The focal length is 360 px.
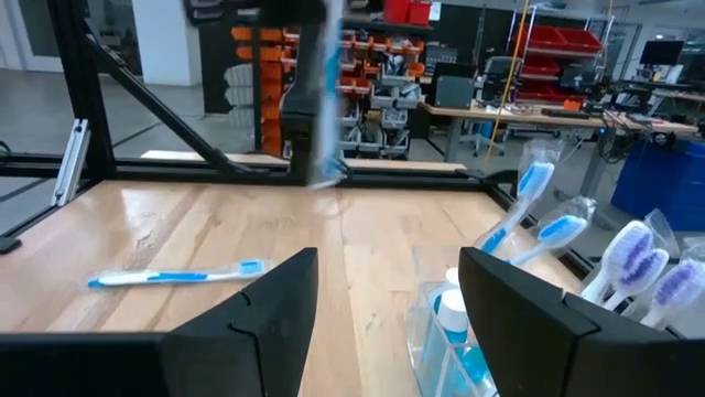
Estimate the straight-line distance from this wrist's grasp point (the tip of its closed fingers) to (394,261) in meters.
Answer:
0.364

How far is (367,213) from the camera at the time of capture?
1.930 ft

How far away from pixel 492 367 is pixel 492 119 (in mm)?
2310

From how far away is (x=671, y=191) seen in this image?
2.446 metres

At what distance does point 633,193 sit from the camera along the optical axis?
2724mm

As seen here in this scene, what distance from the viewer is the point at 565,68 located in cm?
351.7

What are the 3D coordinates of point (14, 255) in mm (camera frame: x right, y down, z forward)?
(-393, 64, 409)

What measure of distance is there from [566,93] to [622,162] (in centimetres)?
86.9

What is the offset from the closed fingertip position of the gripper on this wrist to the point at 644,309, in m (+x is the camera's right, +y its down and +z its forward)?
(0.145, 0.040, 0.079)

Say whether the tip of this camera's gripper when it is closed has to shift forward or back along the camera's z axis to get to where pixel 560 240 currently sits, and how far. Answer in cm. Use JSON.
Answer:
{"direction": "forward", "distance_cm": 14.3}

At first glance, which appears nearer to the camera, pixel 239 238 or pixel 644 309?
pixel 644 309

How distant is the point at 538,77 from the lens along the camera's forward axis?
3.487 m

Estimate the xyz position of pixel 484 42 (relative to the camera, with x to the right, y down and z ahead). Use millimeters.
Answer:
(1489, -1792, 4034)

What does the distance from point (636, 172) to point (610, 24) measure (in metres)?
2.778

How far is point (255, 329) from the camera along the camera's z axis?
2.37 inches

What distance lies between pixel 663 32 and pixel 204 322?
6126 millimetres

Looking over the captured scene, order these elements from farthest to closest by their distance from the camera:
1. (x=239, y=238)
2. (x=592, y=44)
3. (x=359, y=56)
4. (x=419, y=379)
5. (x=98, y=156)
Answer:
(x=592, y=44) → (x=359, y=56) → (x=98, y=156) → (x=239, y=238) → (x=419, y=379)

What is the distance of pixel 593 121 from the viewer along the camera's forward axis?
2297 mm

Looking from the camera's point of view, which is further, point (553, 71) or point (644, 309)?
point (553, 71)

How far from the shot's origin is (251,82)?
2.465 m

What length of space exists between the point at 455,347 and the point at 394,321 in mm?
130

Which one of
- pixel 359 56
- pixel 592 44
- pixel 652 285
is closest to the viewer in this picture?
pixel 652 285

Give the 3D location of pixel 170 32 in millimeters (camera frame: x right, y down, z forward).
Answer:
(-2407, -2191, 4626)

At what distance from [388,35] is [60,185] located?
6.309ft

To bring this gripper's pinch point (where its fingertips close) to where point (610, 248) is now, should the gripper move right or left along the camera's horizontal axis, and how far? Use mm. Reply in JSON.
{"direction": "right", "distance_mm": 134}

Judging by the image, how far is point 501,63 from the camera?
3100mm

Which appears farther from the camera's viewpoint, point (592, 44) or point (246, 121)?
point (592, 44)
